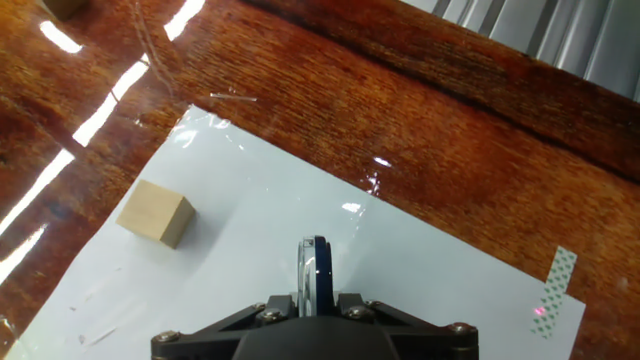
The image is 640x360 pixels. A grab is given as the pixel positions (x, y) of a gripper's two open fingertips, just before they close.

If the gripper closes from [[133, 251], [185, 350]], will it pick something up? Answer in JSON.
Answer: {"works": false, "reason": "finger_hits_object"}

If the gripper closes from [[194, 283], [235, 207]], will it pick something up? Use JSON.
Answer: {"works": false, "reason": "misses"}

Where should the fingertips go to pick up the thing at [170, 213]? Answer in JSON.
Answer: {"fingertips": [[139, 176], [186, 265]]}

